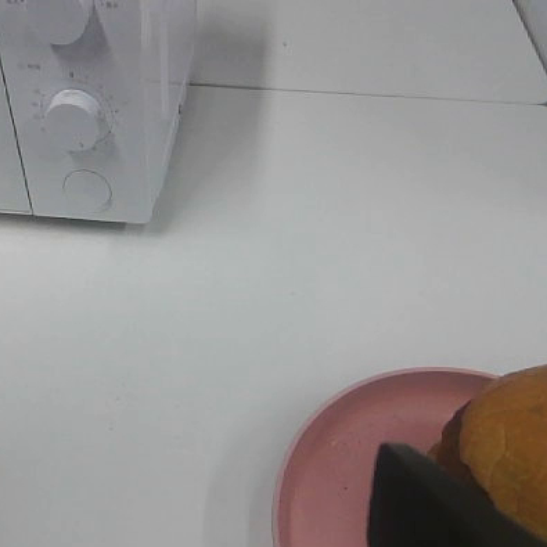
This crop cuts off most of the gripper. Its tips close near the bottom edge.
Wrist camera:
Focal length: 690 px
Prompt: Along the approach direction, how far must the gripper still advance to reach the round pink plate @ <335, 471>? A rough figure will do. Tell me briefly.
Response: Close to 22 cm.

Prompt: The round pink plate @ <335, 471>, left of the hand or right of it? Tell me briefly.
Response: Easy: right.

